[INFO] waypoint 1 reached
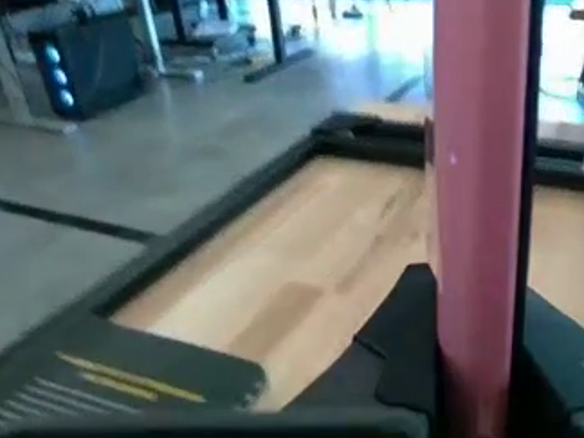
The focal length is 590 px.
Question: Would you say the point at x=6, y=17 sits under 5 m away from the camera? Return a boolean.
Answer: True

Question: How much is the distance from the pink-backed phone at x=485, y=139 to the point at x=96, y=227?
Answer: 2.41 m.

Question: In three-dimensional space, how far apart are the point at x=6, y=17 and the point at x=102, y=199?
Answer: 1.57 m.

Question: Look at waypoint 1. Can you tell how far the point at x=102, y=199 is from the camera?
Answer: 2.58 m.

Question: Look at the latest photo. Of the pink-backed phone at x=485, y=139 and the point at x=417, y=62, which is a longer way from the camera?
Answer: The point at x=417, y=62.

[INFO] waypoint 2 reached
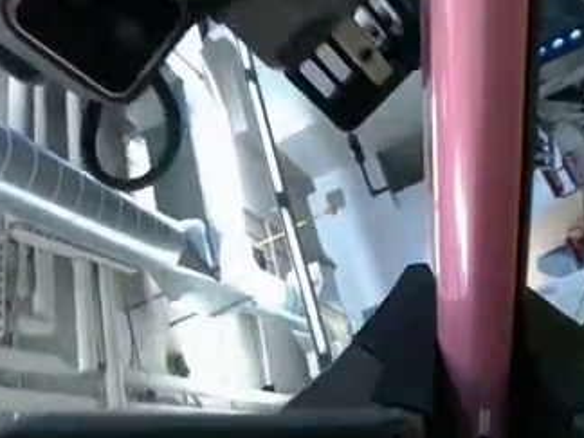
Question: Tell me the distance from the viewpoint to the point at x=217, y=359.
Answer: 4.02 m.

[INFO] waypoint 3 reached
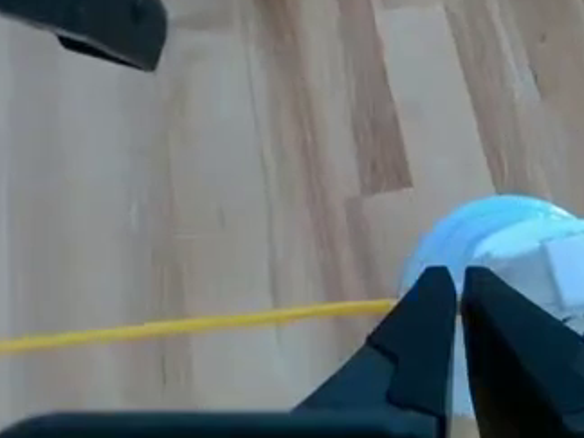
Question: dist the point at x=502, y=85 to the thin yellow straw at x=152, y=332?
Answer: 0.24 m.

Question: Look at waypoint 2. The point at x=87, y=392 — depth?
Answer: 3.38 m.

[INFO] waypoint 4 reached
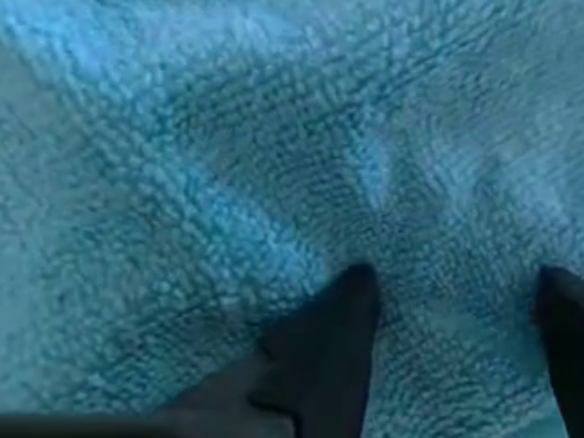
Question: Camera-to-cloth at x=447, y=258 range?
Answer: 0.10 m.

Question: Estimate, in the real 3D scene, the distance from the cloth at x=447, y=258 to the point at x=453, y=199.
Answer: 0.01 m.

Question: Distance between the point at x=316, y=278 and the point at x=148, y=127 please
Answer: 0.04 m.

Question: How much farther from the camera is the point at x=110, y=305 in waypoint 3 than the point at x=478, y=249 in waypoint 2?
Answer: 0.26 m.

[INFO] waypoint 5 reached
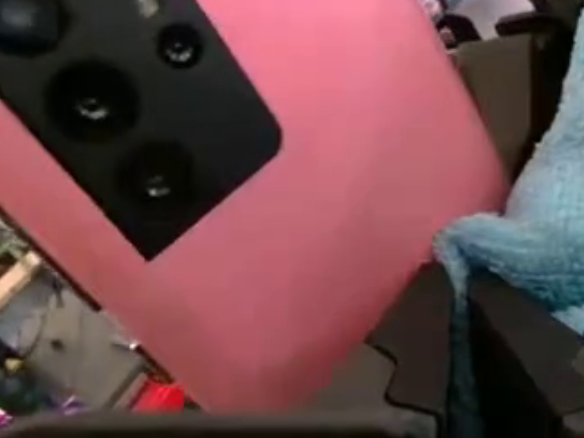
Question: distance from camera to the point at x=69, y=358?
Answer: 2.80 m.

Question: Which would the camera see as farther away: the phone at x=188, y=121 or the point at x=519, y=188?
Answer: The point at x=519, y=188.

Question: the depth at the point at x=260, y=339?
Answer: 0.08 m.

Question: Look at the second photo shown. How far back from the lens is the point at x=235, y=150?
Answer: 4.69 m.

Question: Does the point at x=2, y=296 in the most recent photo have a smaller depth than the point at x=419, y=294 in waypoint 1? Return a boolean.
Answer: False

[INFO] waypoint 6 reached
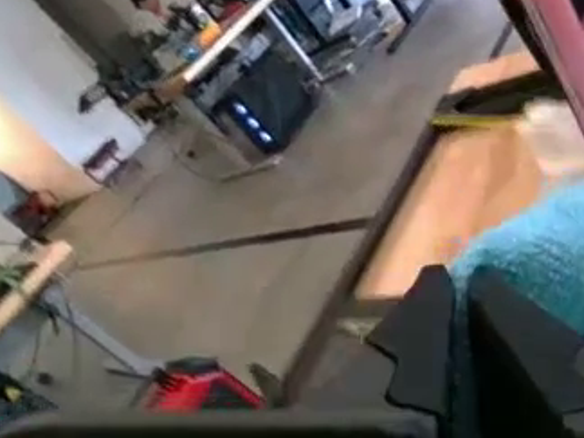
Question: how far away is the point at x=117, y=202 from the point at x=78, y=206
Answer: 0.43 m.

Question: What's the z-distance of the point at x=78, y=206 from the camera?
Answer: 5.68 m.

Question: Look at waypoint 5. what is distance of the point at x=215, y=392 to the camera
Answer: 0.08 m.

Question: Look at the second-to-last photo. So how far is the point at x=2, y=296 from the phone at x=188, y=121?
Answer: 2.55 m.

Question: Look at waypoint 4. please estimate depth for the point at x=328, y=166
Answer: 0.10 m.

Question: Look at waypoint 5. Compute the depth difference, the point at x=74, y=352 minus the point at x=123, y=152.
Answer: 2.75 m.

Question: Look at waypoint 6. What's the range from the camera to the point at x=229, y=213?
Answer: 3.73 m.

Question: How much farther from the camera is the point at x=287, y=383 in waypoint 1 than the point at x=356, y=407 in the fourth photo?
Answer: 0.27 m.

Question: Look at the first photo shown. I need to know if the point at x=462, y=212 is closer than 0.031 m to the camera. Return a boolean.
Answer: False

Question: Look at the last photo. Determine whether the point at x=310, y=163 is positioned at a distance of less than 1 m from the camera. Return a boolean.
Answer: False

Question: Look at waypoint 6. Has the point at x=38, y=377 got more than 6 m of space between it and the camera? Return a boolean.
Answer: False

